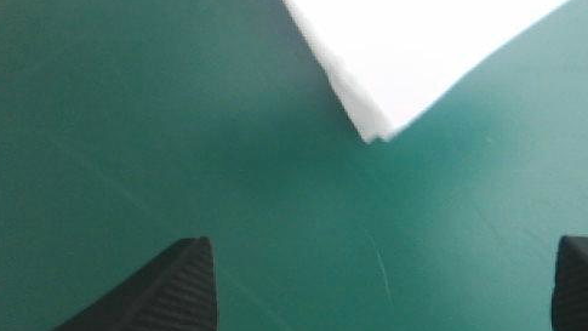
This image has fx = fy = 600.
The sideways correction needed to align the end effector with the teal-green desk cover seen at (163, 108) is 6.4 cm to the left.
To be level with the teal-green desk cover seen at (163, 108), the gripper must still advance 6.5 cm.
